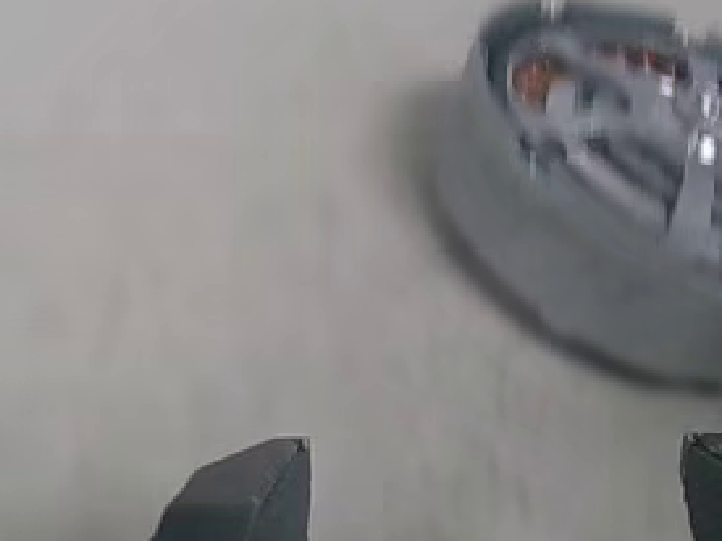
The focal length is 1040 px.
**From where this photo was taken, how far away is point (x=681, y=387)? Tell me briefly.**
The camera is separated from point (x=681, y=387) by 20.2 cm.

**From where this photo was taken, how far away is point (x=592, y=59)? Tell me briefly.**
The camera is separated from point (x=592, y=59) by 23.1 cm.

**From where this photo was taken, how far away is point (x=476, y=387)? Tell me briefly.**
The camera is separated from point (x=476, y=387) by 18.4 cm.

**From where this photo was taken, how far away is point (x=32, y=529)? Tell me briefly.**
The camera is separated from point (x=32, y=529) by 13.7 cm.

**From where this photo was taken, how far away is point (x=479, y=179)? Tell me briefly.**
The camera is separated from point (x=479, y=179) by 19.9 cm.

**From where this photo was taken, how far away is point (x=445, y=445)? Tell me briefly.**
The camera is separated from point (x=445, y=445) by 17.2 cm.

